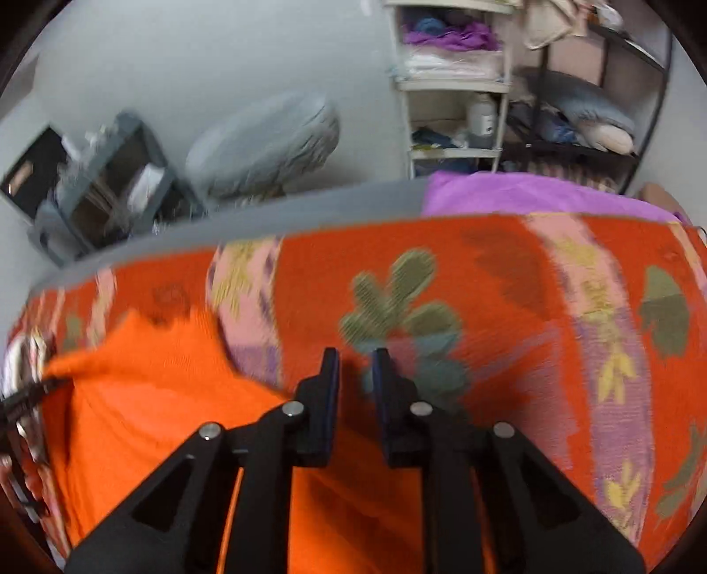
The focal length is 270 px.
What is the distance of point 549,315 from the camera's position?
0.136 metres

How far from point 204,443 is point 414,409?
6.4cm

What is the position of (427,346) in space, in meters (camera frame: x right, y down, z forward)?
(0.041, 0.032, 0.145)

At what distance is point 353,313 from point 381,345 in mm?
26

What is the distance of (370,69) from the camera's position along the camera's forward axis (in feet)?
1.990

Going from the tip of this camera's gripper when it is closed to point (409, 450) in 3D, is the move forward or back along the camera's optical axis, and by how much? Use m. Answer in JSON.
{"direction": "back", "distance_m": 0.064}

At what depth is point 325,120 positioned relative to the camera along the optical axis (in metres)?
0.431

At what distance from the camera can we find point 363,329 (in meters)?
0.157

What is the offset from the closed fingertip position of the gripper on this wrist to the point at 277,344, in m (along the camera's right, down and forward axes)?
(-0.048, -0.002, 0.033)

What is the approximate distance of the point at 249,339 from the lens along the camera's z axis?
6.56 inches

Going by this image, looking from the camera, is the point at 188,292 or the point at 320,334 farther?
the point at 188,292

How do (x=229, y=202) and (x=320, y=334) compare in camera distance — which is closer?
(x=320, y=334)

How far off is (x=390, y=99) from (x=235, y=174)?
1.938 ft

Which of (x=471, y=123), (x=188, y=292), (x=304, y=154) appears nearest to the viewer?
(x=188, y=292)

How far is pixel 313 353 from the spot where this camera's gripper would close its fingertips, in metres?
0.036

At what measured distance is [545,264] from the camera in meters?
0.152

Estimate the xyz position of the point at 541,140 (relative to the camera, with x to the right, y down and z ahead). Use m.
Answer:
(0.542, -0.430, 0.551)

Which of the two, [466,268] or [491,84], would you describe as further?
[491,84]

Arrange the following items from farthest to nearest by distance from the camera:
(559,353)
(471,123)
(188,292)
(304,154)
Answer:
(471,123) > (304,154) > (188,292) > (559,353)

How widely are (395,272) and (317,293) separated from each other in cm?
5.1

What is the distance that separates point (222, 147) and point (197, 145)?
101 mm

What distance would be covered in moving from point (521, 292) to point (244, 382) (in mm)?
179

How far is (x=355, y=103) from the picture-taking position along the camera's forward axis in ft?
2.350

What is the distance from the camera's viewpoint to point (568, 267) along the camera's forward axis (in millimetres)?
145

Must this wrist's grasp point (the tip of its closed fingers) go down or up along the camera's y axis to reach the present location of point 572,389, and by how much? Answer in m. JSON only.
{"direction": "down", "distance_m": 0.023}

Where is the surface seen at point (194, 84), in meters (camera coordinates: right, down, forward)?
(-0.524, -0.678, 0.582)

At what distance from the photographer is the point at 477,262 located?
0.162 m
